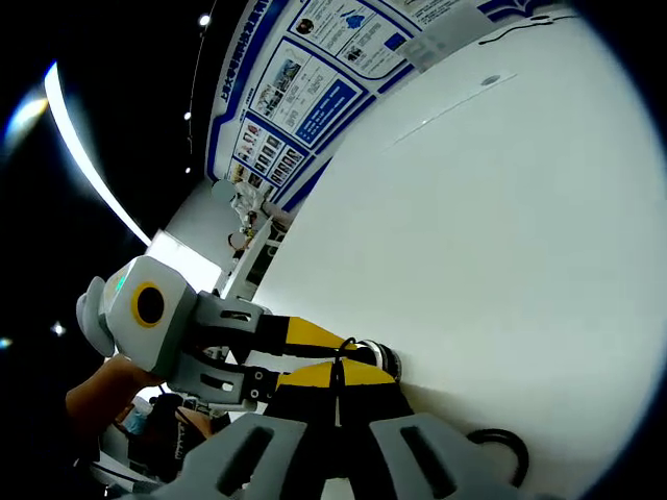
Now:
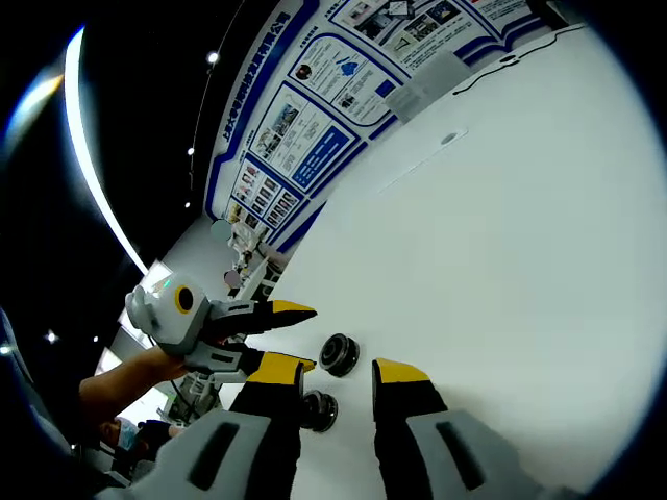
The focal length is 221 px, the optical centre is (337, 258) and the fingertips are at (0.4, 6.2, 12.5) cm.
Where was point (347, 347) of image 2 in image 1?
[385, 357]
